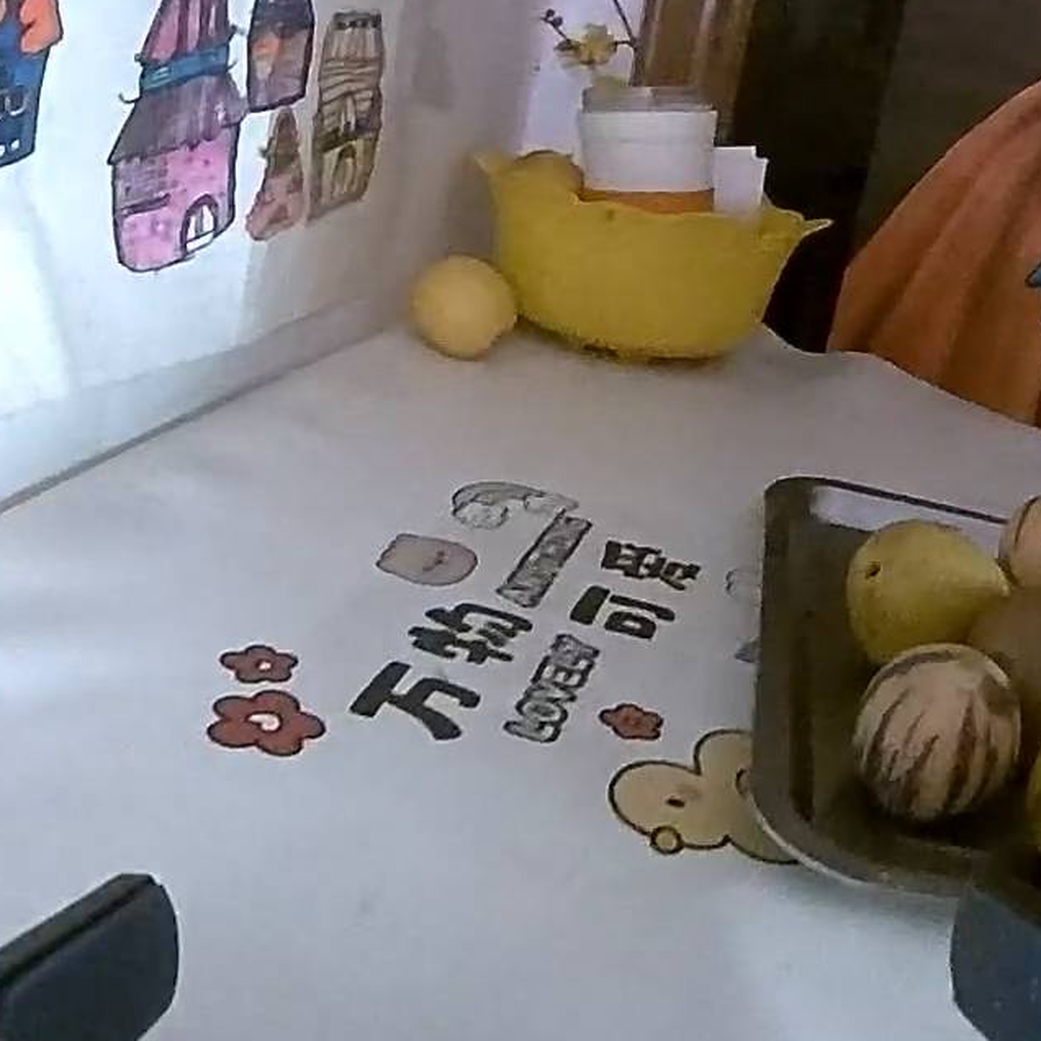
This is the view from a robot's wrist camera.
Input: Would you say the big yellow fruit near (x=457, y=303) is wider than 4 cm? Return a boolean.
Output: true
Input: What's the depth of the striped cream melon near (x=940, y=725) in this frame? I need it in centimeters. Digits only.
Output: 31.0
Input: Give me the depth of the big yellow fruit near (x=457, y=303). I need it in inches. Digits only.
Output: 25.1
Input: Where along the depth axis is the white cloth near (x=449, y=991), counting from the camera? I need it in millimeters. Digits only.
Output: 238
